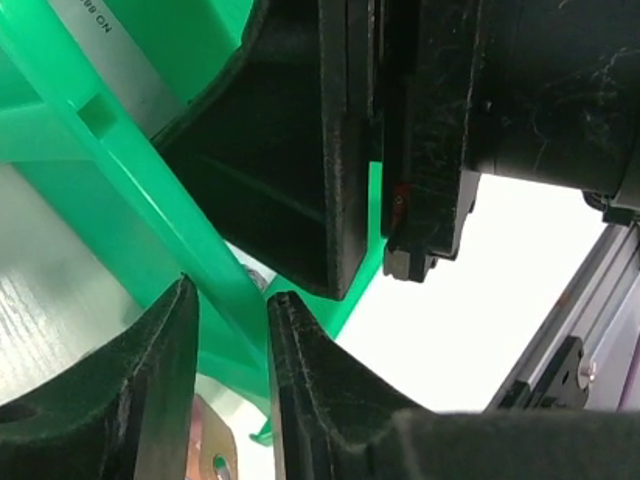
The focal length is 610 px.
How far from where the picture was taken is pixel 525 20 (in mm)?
115

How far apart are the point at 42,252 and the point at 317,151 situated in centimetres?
9.6

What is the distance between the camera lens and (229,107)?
0.147 metres

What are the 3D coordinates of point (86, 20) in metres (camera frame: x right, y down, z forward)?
(-0.074, -0.069, 0.183)

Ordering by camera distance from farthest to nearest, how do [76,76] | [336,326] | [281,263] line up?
1. [336,326]
2. [281,263]
3. [76,76]

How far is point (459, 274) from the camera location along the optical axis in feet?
1.271

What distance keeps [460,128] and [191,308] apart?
0.071 m

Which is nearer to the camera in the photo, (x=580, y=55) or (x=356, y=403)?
(x=356, y=403)

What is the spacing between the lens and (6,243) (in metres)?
0.171

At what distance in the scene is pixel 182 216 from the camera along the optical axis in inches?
4.99

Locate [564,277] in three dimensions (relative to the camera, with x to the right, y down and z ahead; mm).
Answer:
(206, 31, 535)

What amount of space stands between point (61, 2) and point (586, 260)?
0.518 m

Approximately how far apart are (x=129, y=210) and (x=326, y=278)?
53 millimetres

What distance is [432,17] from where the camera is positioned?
106mm

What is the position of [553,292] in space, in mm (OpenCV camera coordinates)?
(190, 43, 518)

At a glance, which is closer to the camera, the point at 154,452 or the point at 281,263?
the point at 154,452

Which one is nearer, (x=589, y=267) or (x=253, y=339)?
(x=253, y=339)

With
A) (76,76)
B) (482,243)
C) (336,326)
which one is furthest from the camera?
(482,243)

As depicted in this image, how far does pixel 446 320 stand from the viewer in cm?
38.0

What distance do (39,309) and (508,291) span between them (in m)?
0.346

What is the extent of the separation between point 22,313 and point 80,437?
133mm

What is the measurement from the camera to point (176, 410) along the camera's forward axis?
4.80 inches

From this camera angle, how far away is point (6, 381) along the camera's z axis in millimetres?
174
